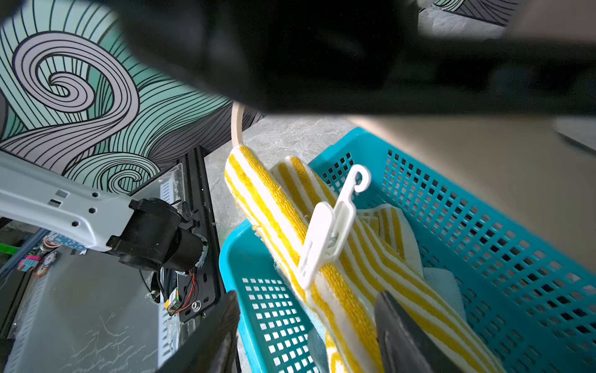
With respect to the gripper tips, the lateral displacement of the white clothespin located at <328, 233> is 1.2 centimetres right.
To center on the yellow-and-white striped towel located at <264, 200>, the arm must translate left.
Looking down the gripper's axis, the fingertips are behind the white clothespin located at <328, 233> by 2.4 centimetres.
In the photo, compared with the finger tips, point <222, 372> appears lower.
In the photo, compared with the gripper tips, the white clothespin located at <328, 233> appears higher.
